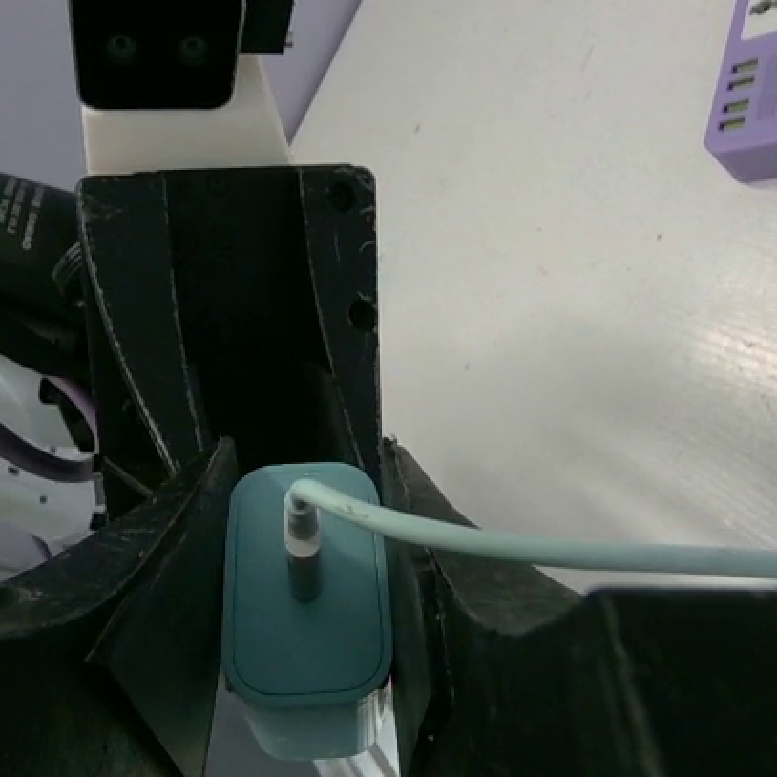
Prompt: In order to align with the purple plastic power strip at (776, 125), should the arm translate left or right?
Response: right

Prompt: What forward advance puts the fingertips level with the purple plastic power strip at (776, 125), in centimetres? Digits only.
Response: 22

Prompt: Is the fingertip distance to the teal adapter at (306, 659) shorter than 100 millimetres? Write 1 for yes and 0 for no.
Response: 1

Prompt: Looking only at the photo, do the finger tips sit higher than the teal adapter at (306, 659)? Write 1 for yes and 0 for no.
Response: 1

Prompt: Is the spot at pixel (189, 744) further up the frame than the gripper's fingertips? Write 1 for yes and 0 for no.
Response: 0

